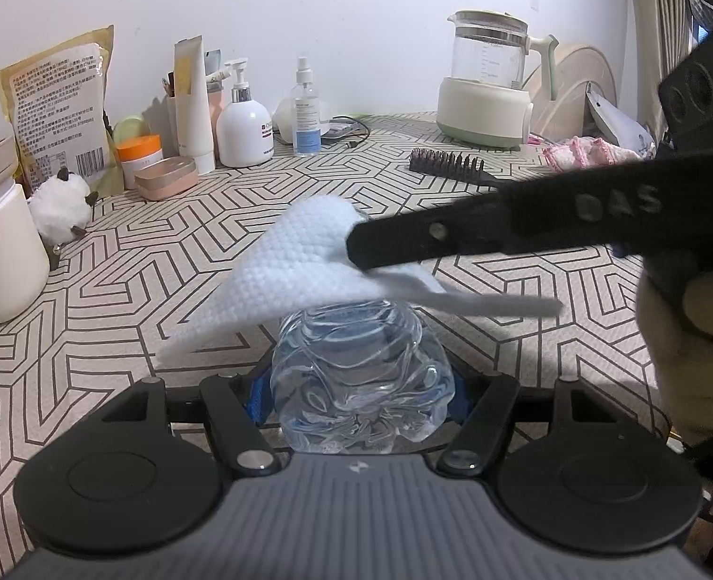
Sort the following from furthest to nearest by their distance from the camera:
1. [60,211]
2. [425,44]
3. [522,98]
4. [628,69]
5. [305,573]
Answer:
[628,69] → [425,44] → [522,98] → [60,211] → [305,573]

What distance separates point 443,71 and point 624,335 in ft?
2.464

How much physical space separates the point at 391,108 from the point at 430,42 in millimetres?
192

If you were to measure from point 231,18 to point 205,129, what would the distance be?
26.7cm

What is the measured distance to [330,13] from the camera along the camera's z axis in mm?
542

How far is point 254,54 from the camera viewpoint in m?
0.526

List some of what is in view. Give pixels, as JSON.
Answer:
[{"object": "table", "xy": [117, 286]}, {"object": "hairbrush", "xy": [452, 166]}, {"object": "bottle", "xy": [360, 390]}, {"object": "soft wipe", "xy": [296, 267]}]

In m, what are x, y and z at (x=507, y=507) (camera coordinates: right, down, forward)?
(0.024, 0.035, 0.046)

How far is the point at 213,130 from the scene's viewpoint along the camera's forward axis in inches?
17.41

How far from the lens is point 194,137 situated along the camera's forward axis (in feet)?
1.342

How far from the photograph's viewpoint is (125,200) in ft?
1.315

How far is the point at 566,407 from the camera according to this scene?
0.075m

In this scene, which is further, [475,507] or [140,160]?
[140,160]

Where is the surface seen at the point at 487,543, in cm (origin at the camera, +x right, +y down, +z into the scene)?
(1.9, 3.7, 3.9)

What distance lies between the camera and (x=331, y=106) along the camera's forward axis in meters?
0.669

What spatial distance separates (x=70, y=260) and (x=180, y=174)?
7.16 inches

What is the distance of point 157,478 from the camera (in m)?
0.050

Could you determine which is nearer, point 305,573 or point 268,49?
point 305,573
